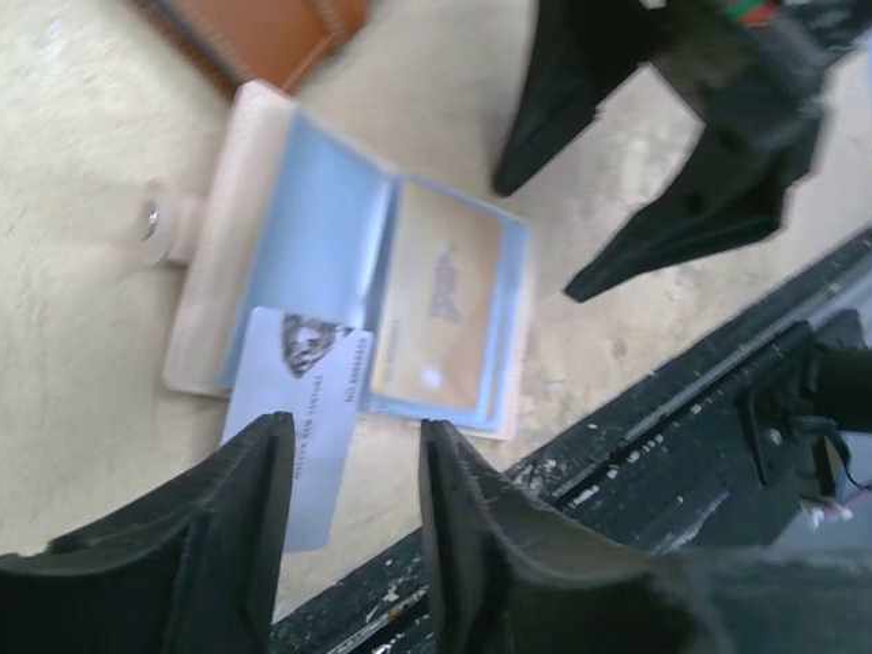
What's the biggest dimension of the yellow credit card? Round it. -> 0.09 metres
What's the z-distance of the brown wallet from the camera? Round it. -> 0.19 metres
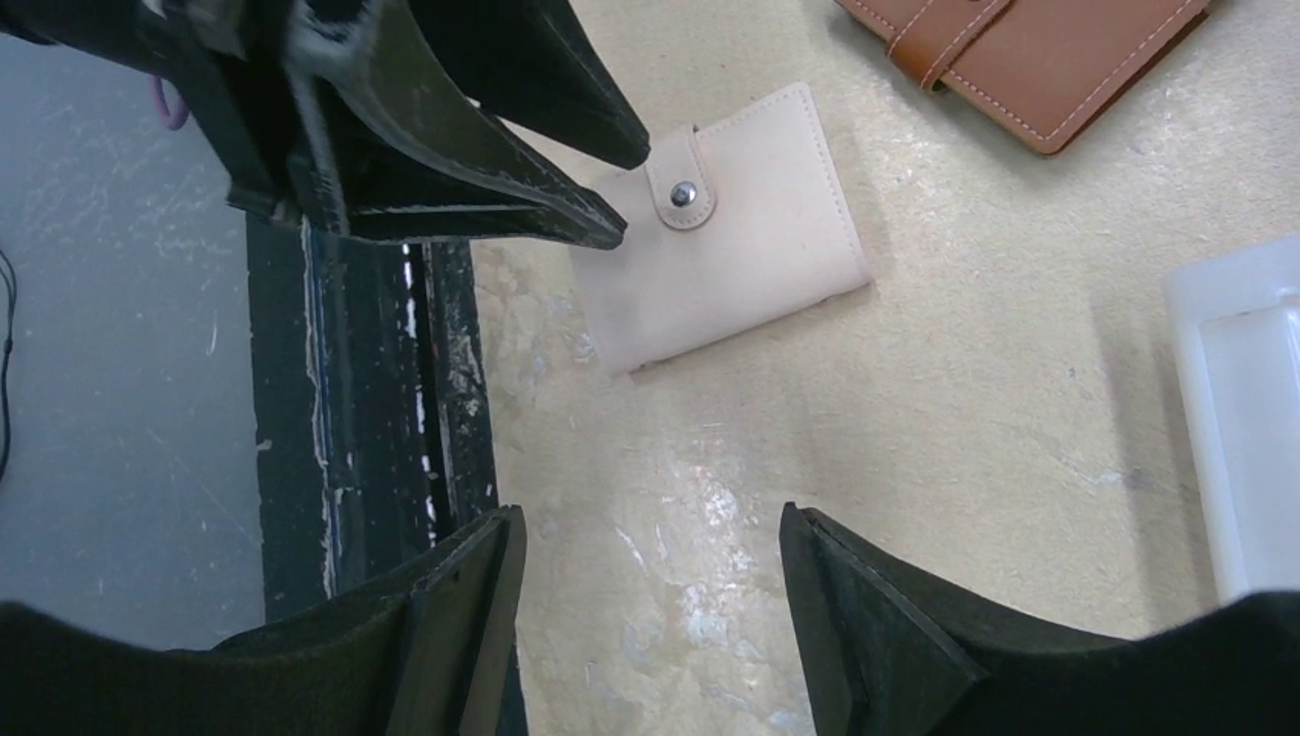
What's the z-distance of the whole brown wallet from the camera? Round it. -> 0.20 metres
